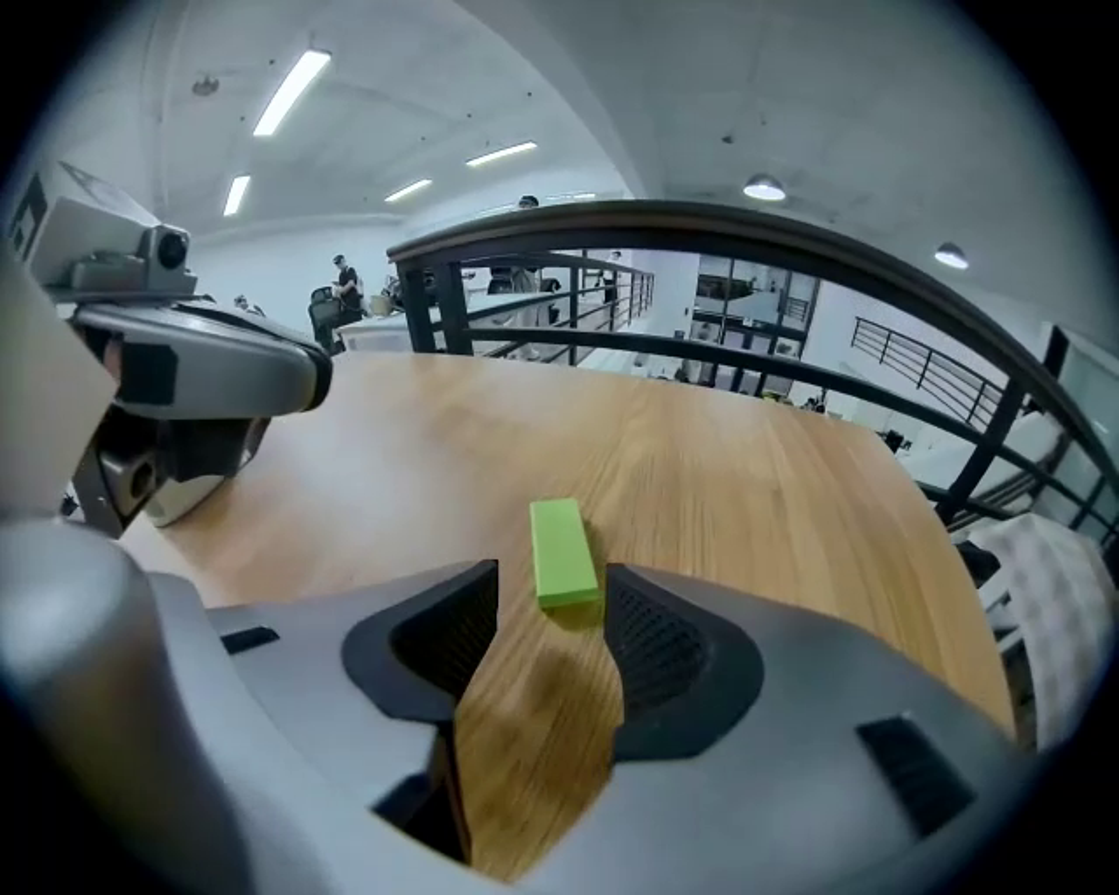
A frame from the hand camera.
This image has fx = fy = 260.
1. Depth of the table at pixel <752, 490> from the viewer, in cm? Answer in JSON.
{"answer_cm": 17.8}
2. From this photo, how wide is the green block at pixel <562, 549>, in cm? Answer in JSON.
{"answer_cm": 2.9}
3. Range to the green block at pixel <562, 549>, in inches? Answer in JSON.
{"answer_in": 5.2}
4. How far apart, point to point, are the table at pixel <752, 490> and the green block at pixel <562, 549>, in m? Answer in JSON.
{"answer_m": 0.161}
